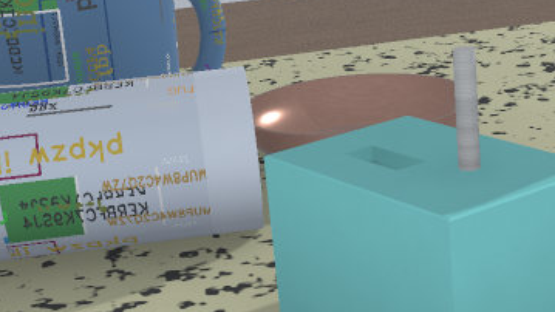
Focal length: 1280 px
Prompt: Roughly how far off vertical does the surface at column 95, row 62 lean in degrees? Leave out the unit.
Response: 3

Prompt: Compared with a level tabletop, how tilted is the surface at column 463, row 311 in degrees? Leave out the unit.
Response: 90

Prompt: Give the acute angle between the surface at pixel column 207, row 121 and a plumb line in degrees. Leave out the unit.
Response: 38

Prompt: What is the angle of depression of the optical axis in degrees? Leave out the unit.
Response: 17

